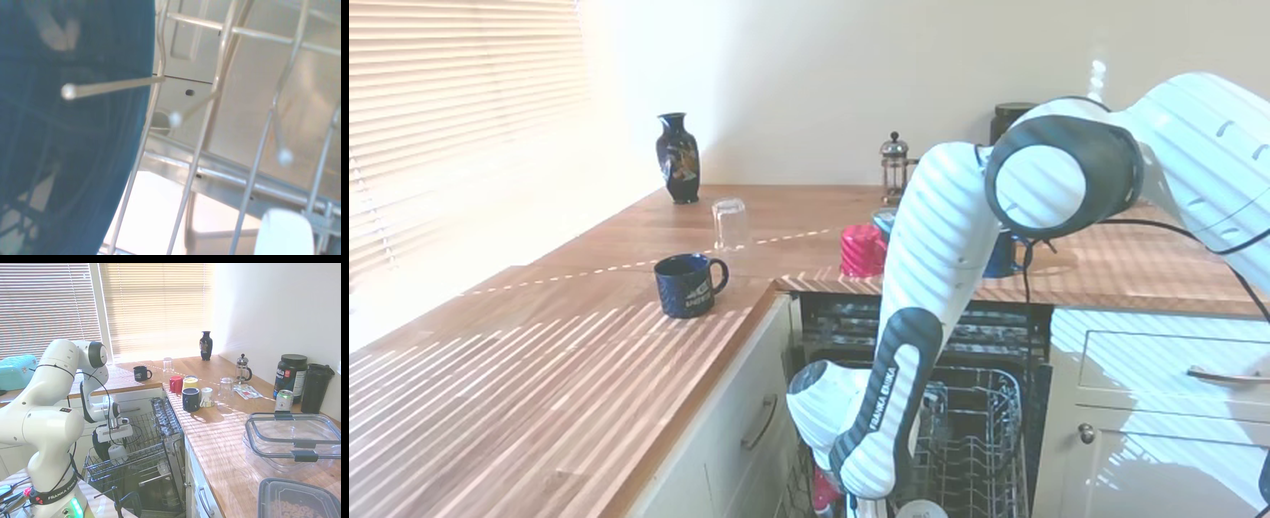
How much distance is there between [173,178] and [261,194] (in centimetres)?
5.6

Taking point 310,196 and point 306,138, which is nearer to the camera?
point 310,196

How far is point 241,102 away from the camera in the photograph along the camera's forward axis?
14.87 inches

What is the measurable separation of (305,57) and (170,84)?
166 mm

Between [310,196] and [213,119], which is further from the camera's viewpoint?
[213,119]

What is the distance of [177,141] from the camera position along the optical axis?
21.3 cm

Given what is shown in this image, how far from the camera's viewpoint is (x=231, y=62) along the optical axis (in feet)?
1.190

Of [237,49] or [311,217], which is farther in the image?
[237,49]

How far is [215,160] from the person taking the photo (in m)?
0.203

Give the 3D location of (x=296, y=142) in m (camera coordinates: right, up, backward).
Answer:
(0.153, -0.018, -0.406)

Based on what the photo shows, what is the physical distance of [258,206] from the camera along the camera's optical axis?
0.198 m

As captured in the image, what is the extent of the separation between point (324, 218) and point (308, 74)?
25.9 centimetres

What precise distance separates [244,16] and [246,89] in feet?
0.263

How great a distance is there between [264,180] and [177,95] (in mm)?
173

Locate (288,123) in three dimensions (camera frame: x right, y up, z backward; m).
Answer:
(0.142, 0.008, -0.401)

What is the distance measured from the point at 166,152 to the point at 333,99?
27.4cm

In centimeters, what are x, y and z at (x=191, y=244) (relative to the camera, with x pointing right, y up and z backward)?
(2.1, -14.4, -40.0)

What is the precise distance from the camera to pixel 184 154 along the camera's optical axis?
0.676ft

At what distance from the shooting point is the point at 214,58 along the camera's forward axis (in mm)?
334

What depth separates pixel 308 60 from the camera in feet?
1.242

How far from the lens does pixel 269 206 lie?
195mm
